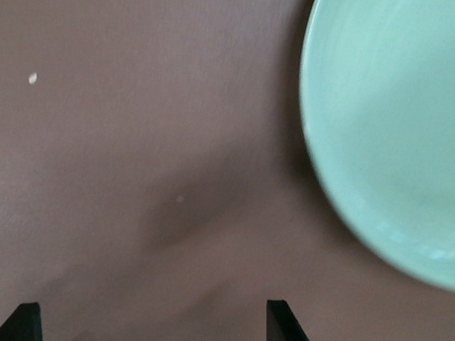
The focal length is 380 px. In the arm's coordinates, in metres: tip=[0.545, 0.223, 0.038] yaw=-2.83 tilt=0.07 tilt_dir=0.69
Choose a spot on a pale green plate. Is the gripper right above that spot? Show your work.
Pale green plate: at (397, 58)
Where the gripper would land: (163, 267)
Error right in the picture ≈ 0.115 m
Error up in the picture ≈ 0.108 m
Picture right, in the arm's axes = (cos(yaw), sin(yaw)) = (cos(-2.83), sin(-2.83)) = (-0.952, -0.307)
Picture up, in the arm's axes = (-sin(yaw), cos(yaw)) = (0.307, -0.952)
Move = error right × picture right + error up × picture up = 0.115 × (-0.952, -0.307) + 0.108 × (0.307, -0.952) = (-0.076, -0.138) m
New position = tip + move = (0.545, 0.223) + (-0.076, -0.138) = (0.469, 0.085) m
Distance to move = √((-0.076)² + (-0.138)²) = 0.158 m
Lined up (within 0.02 m)? 0.158 ≥ 0.02, so no
